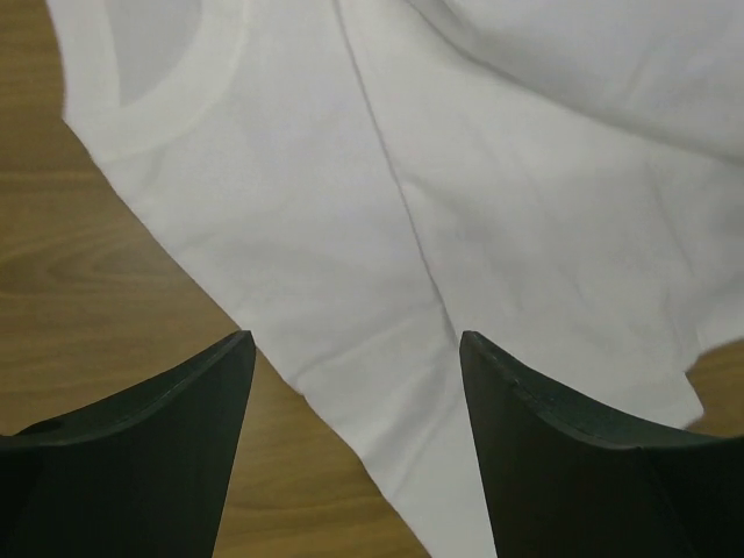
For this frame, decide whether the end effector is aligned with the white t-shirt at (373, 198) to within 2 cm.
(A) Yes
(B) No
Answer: (B) No
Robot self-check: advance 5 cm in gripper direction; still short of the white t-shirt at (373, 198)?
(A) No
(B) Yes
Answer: (B) Yes
